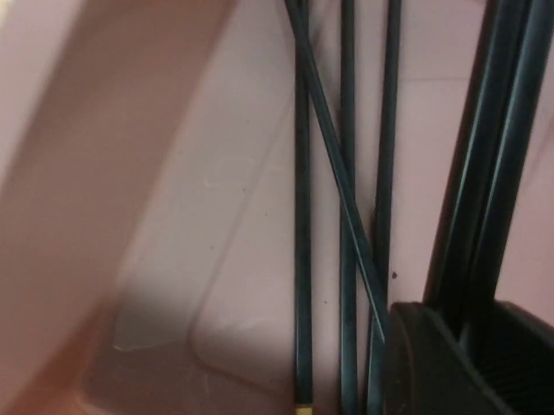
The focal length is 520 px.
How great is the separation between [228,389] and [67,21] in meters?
0.147

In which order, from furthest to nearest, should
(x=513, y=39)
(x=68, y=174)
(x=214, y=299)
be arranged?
1. (x=214, y=299)
2. (x=68, y=174)
3. (x=513, y=39)

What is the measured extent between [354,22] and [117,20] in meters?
0.106

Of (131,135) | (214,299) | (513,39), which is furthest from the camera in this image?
(214,299)

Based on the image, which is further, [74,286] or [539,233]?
[539,233]

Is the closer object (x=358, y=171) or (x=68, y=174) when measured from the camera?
(x=68, y=174)

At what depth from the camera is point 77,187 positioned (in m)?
0.149

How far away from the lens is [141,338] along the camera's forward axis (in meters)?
0.201

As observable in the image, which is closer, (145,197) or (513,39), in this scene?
(513,39)

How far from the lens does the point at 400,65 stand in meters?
0.211

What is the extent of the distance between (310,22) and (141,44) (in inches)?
3.14

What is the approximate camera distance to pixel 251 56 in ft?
0.675

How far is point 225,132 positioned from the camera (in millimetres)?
205

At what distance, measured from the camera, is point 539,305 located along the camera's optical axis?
0.216 m

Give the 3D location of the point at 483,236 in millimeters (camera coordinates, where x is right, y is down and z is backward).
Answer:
(41, 6, -108)

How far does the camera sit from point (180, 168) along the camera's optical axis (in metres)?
0.203

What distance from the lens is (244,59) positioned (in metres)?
0.206

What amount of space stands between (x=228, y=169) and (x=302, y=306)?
0.202ft

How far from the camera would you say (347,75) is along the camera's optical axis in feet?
0.682

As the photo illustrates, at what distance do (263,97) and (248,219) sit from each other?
1.93 inches

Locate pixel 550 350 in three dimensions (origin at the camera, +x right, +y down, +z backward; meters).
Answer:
(0.049, 0.026, -0.097)

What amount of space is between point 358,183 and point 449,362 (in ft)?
0.397

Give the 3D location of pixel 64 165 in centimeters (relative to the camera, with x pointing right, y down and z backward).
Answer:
(-5.7, -1.1, -13.8)
